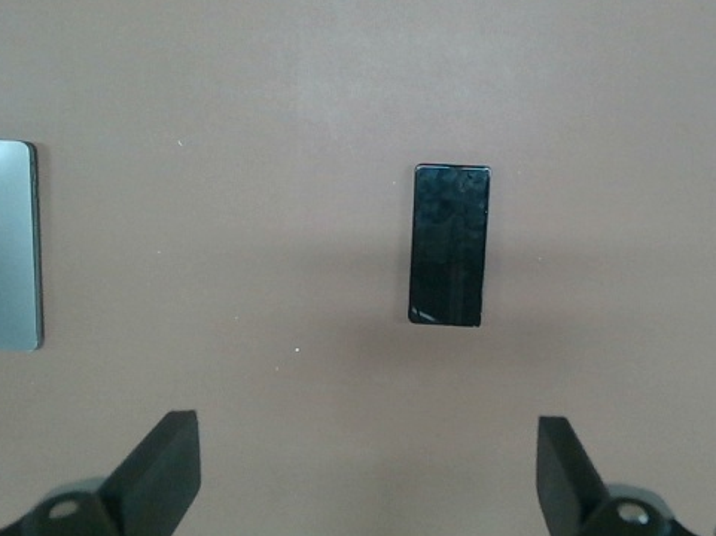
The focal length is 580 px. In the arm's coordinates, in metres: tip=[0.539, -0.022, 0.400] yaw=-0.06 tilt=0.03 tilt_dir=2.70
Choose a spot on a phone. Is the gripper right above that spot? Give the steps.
Phone: at (448, 228)
Spot straight below the gripper: (408, 237)
Offset right in the image ≈ 0.040 m
Offset up in the image ≈ 0.009 m
Image right, in the arm's axes = (cos(yaw), sin(yaw)) = (cos(-0.06), sin(-0.06)) = (0.998, -0.060)
Image up, in the arm's axes = (-sin(yaw), cos(yaw)) = (0.060, 0.998)
Move = offset right * image right + offset up * image up = 0.040 * (0.998, -0.060) + 0.009 * (0.060, 0.998) = (0.040, 0.007) m
Goal = tip + move = (0.539, -0.022) + (0.040, 0.007) = (0.579, -0.015) m
Length of the move = sqrt(0.040^2 + 0.007^2) = 0.041 m
Lined up (within 0.02 m)? 0.041 >= 0.02, so no
